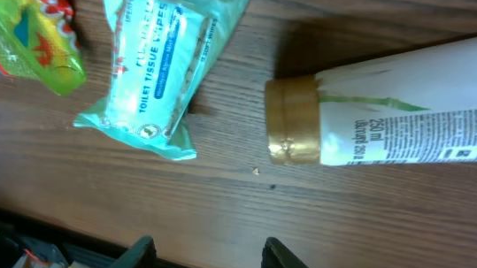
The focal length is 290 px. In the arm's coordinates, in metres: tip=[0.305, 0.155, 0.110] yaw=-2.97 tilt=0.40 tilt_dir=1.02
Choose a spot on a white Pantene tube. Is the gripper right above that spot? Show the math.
White Pantene tube: pixel (397, 109)
Spot straight below the gripper: (259, 83)
Error right in the picture ≈ 0.064 m
Error up in the picture ≈ 0.019 m (measured parallel to the ground, though from here the point appears below the landing spot)
Picture right, in the arm's axes = (cos(yaw), sin(yaw)) = (cos(-2.97), sin(-2.97)) = (-0.985, -0.171)
Picture up, in the arm's axes = (-sin(yaw), cos(yaw)) = (0.171, -0.985)
Move = error right × picture right + error up × picture up = 0.064 × (-0.985, -0.171) + 0.019 × (0.171, -0.985) = (-0.060, -0.030) m
Target = tip + move = (0.305, 0.155) + (-0.060, -0.030) = (0.245, 0.125) m
Distance to move = √((-0.060)² + (-0.030)²) = 0.067 m
Lined up (within 0.02 m)? 0.067 ≥ 0.02, so no
